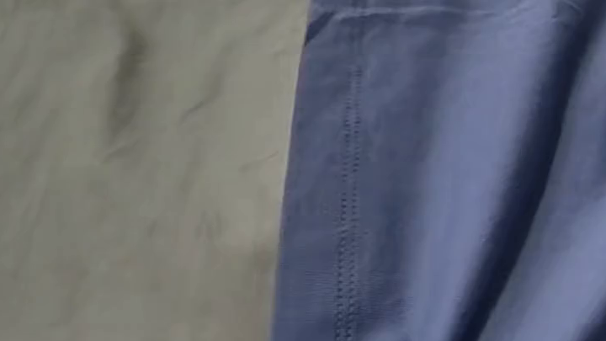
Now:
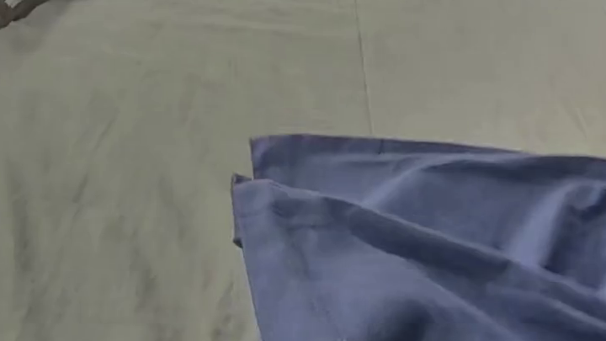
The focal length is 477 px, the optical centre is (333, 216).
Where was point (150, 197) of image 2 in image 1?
out of view
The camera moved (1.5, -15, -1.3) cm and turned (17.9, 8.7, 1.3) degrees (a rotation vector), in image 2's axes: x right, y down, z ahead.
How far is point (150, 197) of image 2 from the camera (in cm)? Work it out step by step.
In image 1: out of view, so can't triangulate
Depth ≈ 30.3 cm
